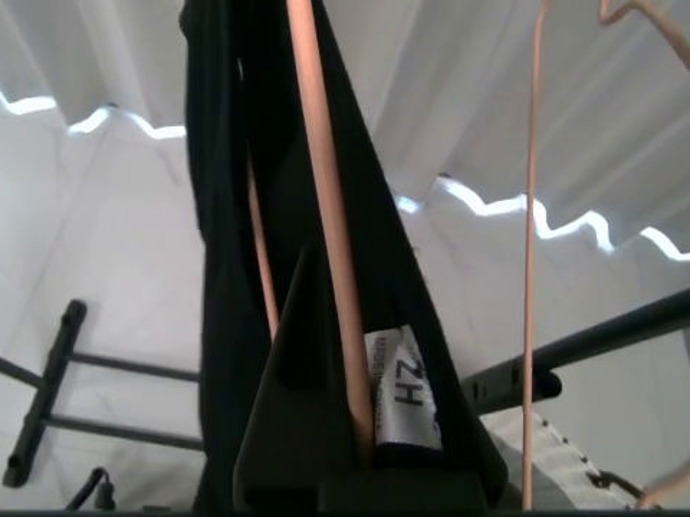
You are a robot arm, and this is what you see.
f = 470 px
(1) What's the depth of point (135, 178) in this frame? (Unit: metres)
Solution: 1.182 m
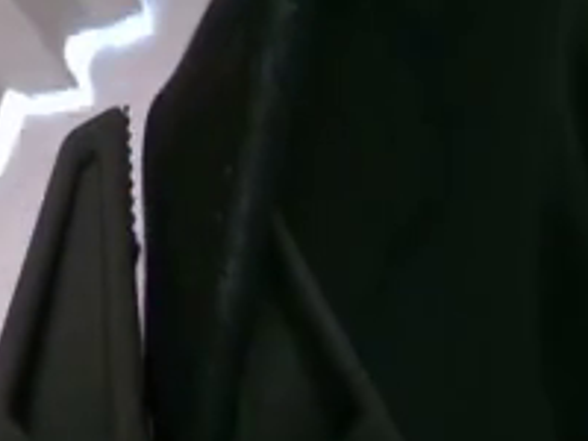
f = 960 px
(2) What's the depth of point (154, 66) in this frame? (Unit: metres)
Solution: 1.523 m
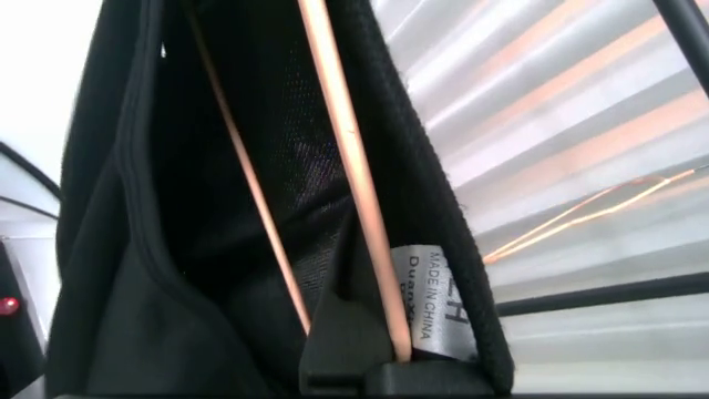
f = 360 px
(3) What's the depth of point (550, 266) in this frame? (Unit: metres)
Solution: 1.085 m
